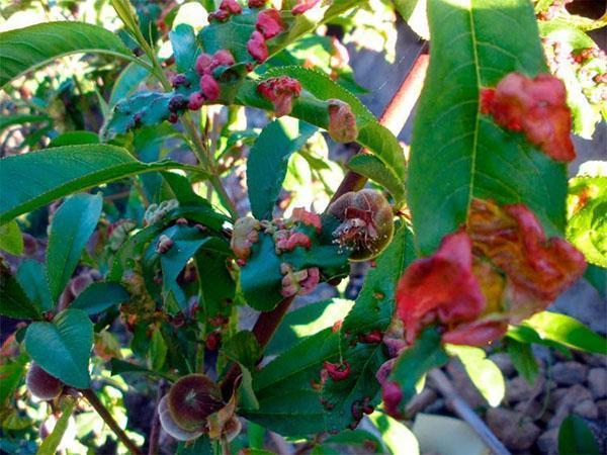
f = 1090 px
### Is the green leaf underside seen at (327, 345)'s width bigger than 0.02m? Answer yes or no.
Yes

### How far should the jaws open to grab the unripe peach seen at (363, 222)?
Approximately 0.021m

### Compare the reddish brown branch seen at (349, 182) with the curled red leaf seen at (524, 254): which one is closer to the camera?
The curled red leaf

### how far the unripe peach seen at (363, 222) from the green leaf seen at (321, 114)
Approximately 0.037m

